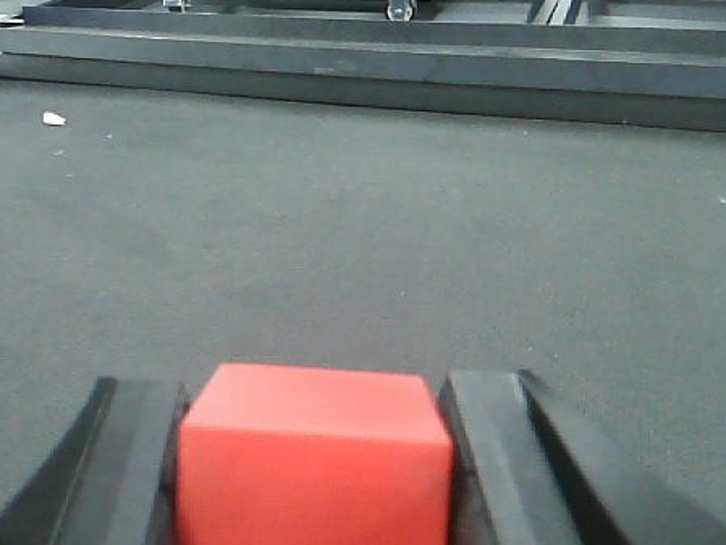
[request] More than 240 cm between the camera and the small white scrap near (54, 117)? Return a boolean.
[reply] False
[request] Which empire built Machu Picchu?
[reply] The Inca Empire built Machu Picchu.
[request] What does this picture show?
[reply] It shows a red block between two dark gripper fingers, above a dark grey surface with a dark raised edge at the far side.
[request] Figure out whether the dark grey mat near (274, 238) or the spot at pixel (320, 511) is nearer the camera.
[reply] The spot at pixel (320, 511).
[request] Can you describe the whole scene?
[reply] A bright red block sits between two dark gripper fingers at the bottom of the view. Beyond it is a mostly empty dark grey surface with a few small pale bits on it. A dark raised edge runs along the far side, with some metal parts visible behind it.
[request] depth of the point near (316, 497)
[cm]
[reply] 10.1 cm.
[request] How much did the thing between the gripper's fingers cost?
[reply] The photo doesn't show what it cost, so I can't tell.
